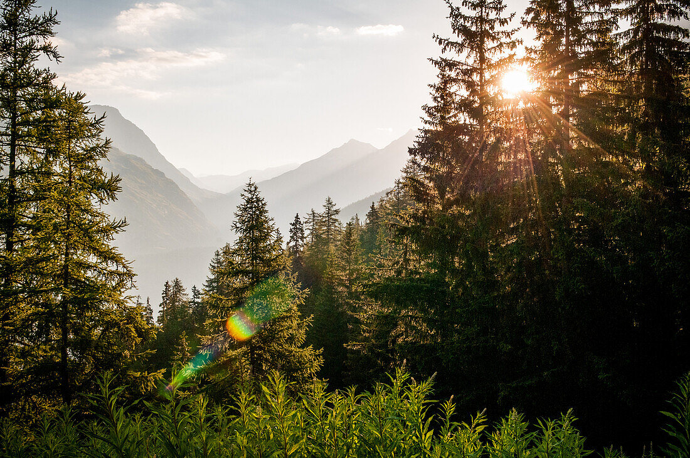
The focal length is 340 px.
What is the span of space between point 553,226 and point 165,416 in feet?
33.3

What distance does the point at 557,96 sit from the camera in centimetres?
1291

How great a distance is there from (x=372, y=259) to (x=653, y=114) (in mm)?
34178

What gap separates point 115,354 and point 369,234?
151 feet

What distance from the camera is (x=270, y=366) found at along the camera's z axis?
13672 mm

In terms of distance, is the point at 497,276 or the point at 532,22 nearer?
the point at 497,276

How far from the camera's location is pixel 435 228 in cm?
1143

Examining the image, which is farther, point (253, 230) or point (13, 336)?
point (253, 230)

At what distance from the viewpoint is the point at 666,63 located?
11.0 m

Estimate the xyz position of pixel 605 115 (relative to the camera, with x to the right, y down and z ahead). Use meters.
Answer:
(8.31, -3.62, 10.75)

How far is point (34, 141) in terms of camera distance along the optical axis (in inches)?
364

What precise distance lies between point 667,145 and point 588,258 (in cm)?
370

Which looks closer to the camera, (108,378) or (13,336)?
(108,378)

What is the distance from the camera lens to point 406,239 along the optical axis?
43.4 feet

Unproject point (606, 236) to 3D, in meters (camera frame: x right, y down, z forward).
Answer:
(7.01, 0.20, 9.04)

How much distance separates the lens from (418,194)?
46.1ft

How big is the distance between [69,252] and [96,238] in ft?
2.32

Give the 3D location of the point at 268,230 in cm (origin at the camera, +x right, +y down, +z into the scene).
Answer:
(-333, 5, 1462)

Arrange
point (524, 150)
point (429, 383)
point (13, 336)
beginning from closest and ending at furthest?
point (429, 383)
point (13, 336)
point (524, 150)

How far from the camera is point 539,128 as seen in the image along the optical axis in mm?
11609

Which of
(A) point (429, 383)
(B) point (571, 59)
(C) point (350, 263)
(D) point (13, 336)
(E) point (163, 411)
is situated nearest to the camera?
(E) point (163, 411)

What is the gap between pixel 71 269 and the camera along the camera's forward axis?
29.8 feet

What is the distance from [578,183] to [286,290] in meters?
10.7
